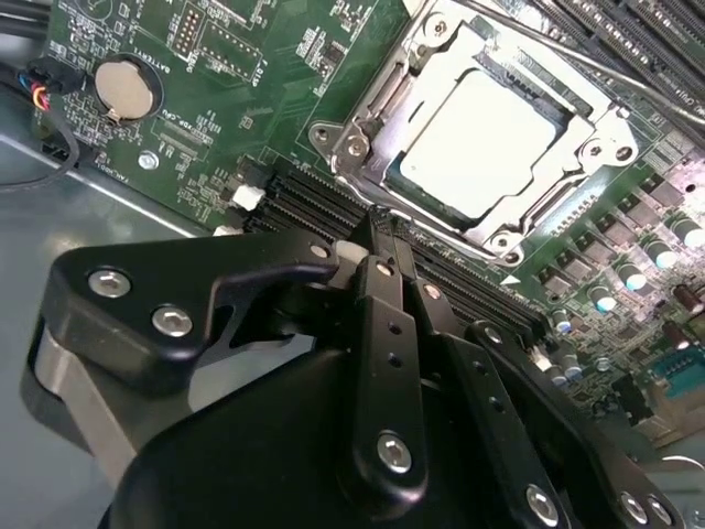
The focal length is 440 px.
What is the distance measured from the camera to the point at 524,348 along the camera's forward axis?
0.658ft

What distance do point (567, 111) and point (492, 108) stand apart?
0.026 meters

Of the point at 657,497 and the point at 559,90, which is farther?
the point at 559,90

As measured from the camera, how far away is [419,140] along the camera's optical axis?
15.1cm

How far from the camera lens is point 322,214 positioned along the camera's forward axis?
177 mm

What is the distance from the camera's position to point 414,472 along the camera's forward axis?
0.201 ft

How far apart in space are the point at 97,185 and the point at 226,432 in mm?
148

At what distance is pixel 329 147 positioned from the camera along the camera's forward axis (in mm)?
161

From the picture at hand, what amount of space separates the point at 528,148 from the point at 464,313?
8.2 centimetres

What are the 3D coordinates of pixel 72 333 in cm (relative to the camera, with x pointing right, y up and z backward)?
(-4.3, -1.1, -6.6)

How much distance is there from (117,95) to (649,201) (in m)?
0.197

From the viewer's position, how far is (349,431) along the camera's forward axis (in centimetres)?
6.4

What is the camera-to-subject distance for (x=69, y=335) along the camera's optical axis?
6.7cm

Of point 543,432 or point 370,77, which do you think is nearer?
point 543,432

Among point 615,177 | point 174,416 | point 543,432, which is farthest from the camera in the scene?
point 615,177

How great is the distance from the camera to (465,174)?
0.514 ft

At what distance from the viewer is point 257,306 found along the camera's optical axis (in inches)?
4.12

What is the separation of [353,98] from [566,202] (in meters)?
0.091

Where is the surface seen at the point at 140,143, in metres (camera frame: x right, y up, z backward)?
(-0.081, 0.046, -0.167)

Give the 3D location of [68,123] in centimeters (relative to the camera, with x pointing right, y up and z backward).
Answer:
(-10.7, 5.3, -16.5)

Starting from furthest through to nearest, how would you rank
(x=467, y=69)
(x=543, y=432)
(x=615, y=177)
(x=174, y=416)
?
(x=615, y=177), (x=467, y=69), (x=543, y=432), (x=174, y=416)

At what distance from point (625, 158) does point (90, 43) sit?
19.2 centimetres

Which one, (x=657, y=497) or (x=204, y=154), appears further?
(x=204, y=154)
